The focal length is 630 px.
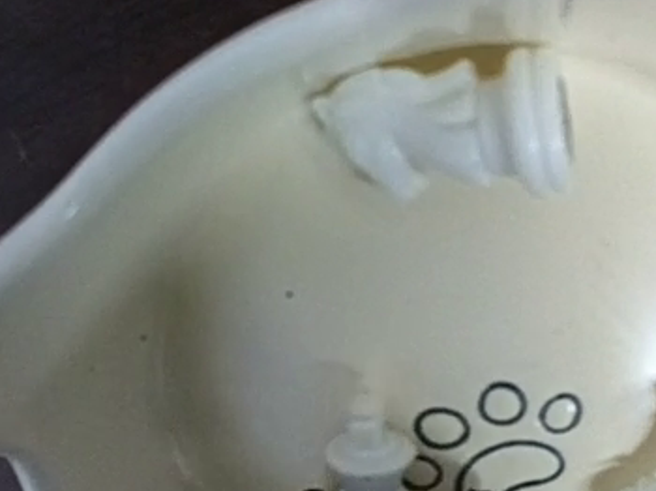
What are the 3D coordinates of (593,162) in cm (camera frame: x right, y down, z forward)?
(3.4, -1.0, 7.6)

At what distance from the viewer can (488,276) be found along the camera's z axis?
0.273 feet

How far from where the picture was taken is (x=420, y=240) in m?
0.083

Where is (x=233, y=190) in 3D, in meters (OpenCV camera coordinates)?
(-0.013, -0.007, 0.085)

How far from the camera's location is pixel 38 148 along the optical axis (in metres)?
0.108

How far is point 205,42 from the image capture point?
0.095 m

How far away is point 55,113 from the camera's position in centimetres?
10.5

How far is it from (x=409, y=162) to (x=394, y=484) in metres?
0.047

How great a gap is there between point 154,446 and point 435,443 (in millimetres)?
44

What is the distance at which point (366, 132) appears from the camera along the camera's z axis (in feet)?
0.253

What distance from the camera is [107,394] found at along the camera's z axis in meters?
0.086

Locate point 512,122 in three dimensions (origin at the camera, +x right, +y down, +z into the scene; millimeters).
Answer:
(21, -14, 69)

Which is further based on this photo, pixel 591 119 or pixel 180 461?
pixel 180 461

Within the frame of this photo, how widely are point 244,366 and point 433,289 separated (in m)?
0.031

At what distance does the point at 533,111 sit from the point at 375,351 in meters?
0.041

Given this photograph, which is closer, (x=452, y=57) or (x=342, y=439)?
(x=452, y=57)

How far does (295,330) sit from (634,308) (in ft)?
0.158

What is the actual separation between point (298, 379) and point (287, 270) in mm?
17

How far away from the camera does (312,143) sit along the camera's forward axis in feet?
0.269

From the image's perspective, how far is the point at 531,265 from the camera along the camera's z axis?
0.082m

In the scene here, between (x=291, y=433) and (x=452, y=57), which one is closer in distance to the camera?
(x=452, y=57)
